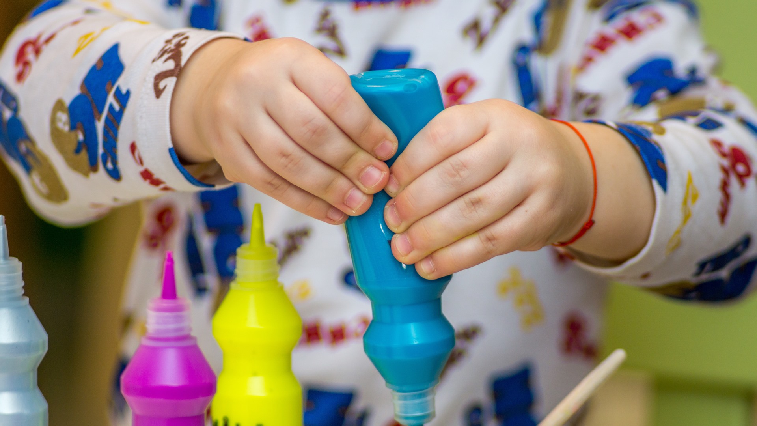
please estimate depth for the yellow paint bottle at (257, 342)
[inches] 15.1 inches
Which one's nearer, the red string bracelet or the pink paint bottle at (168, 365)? the pink paint bottle
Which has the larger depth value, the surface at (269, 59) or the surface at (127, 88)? the surface at (127, 88)
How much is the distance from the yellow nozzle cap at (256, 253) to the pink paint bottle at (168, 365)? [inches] 2.1 inches
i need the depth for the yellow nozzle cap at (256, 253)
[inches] 15.5 inches
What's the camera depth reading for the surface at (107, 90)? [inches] 19.0 inches
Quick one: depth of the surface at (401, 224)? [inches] 15.2 inches
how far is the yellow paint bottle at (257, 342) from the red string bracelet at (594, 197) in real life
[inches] 6.3 inches
